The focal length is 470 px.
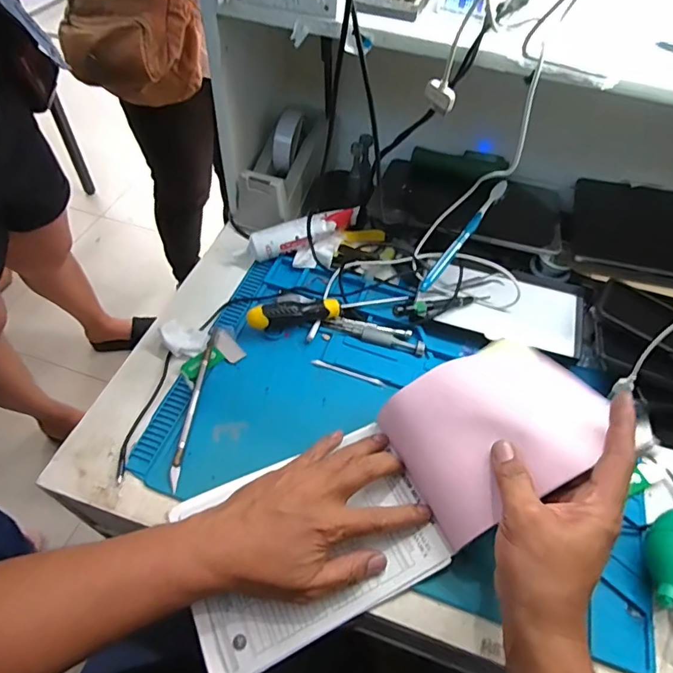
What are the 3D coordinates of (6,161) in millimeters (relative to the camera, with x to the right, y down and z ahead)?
(-500, -265, 708)

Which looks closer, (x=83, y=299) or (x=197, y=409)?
(x=197, y=409)

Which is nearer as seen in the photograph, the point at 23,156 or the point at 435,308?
the point at 435,308

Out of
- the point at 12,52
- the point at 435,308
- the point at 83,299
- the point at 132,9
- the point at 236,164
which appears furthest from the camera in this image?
the point at 83,299

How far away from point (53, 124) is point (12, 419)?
877mm

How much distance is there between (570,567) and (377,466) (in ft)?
0.527

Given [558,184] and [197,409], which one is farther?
[558,184]

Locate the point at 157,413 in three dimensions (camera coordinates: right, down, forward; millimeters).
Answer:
(-183, 79, 482)

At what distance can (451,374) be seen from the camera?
1.382 ft

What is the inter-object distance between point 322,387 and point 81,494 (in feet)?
0.819

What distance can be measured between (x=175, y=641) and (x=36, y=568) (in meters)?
0.244

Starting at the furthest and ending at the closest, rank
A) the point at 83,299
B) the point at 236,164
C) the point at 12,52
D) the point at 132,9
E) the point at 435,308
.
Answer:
the point at 83,299 > the point at 132,9 > the point at 12,52 > the point at 236,164 > the point at 435,308

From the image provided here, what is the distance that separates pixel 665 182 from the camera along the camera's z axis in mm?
629

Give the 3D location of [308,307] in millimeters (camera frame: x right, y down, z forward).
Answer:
(-31, -33, 533)

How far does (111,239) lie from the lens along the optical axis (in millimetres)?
1721

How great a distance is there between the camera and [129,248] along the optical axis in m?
1.761

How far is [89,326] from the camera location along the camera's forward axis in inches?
52.02

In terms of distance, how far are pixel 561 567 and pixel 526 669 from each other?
0.068 metres

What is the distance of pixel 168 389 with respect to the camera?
1.634ft

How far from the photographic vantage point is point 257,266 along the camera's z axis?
2.008 ft

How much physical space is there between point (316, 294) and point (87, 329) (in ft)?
3.367

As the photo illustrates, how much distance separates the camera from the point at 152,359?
1.717 feet

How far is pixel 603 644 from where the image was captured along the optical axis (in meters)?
0.376
